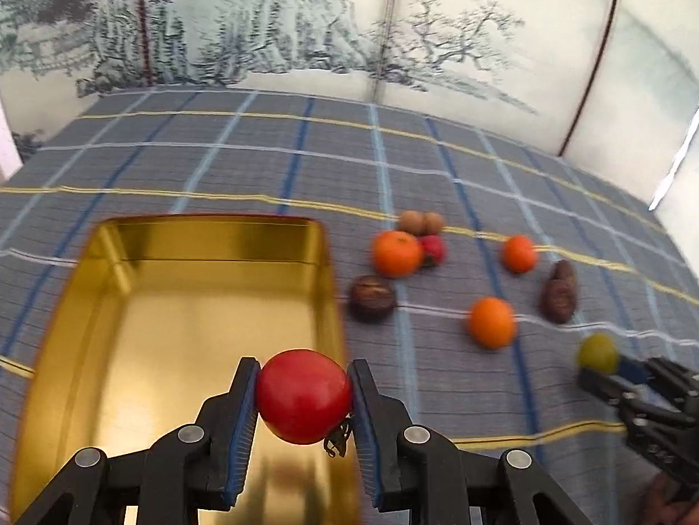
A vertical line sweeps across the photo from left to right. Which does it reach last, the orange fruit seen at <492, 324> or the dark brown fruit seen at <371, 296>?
the orange fruit

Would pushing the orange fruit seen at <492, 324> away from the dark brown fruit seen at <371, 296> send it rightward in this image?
yes

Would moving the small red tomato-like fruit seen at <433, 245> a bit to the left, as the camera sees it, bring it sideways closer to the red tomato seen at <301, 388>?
yes

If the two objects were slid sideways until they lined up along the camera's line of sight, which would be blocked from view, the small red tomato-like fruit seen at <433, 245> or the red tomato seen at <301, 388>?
the small red tomato-like fruit

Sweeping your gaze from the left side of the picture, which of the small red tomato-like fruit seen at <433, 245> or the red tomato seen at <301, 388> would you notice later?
the small red tomato-like fruit

